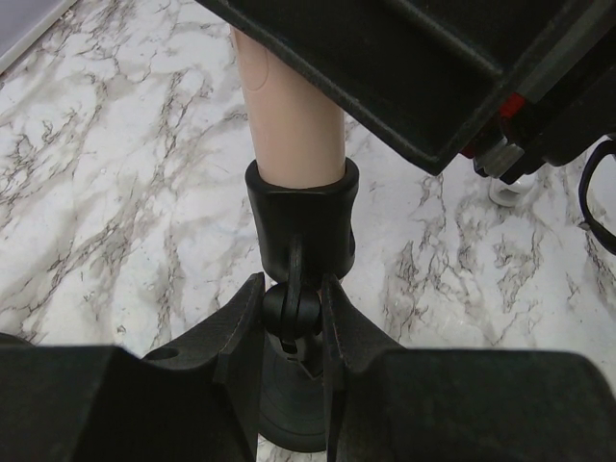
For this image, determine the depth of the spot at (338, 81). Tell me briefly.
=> About 0.089 metres from the camera.
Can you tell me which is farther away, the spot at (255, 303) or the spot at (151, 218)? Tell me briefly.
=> Probably the spot at (151, 218).
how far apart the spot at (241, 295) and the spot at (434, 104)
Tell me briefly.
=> Looks like 0.079 metres.
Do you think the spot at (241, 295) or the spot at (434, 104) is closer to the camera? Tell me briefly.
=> The spot at (434, 104), by the look of it.
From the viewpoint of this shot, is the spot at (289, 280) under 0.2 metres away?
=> yes
